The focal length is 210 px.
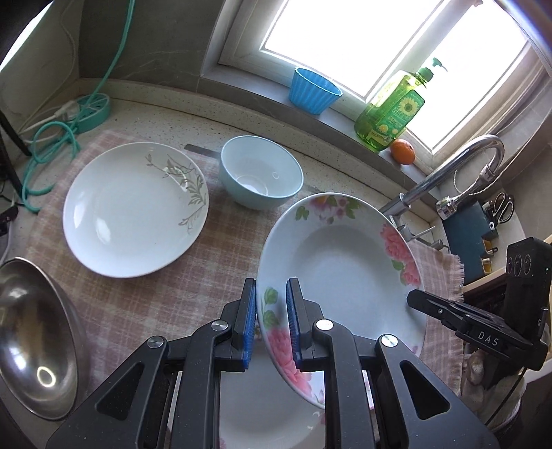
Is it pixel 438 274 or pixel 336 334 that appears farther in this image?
pixel 438 274

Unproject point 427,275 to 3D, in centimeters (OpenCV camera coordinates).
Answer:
(37.1, 10.9, 39.9)

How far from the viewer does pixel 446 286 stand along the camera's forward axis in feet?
1.39

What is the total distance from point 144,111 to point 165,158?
0.22 metres

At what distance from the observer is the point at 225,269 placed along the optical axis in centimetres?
23.2

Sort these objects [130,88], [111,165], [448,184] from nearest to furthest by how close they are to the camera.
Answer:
[111,165] < [130,88] < [448,184]

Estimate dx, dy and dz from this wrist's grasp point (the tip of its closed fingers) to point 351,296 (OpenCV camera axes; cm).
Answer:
(6.9, 2.3, 3.7)

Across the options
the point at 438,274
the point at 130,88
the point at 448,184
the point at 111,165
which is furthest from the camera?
the point at 448,184

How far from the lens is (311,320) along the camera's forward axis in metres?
0.08

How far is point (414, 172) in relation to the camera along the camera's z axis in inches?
19.93

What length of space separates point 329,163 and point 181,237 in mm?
373

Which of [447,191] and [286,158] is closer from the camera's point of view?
[286,158]

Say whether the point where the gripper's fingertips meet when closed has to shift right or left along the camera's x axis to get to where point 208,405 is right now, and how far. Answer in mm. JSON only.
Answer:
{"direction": "left", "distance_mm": 17}

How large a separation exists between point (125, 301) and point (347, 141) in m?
0.48

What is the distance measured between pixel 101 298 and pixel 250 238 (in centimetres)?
19.2

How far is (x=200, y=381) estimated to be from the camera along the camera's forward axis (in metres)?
0.05

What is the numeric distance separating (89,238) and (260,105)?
371 millimetres

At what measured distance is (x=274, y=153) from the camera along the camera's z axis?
0.29 m

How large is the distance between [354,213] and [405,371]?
14.8 cm

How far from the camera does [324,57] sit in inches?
14.65

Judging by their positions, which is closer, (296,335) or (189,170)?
(296,335)

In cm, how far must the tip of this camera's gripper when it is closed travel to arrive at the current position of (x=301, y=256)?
3.5

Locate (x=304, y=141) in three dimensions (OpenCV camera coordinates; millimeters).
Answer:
(69, -186, 422)

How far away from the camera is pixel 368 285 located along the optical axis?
0.585ft

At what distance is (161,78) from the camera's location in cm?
31.0

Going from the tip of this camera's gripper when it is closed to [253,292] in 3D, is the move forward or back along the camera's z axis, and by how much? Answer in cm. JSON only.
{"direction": "back", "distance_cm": 2.3}

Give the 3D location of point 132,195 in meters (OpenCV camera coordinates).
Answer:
(-0.175, -0.042, 0.222)
